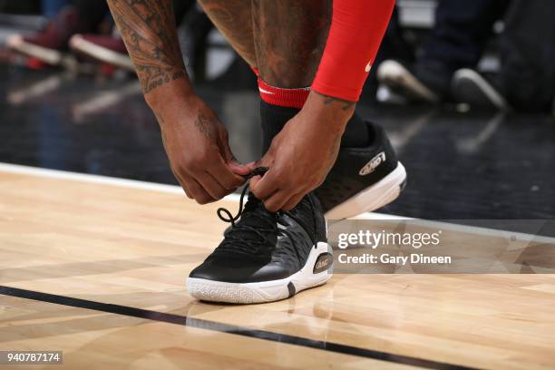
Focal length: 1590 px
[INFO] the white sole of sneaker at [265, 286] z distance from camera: 2.48 m
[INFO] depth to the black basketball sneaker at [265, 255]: 2.53 m
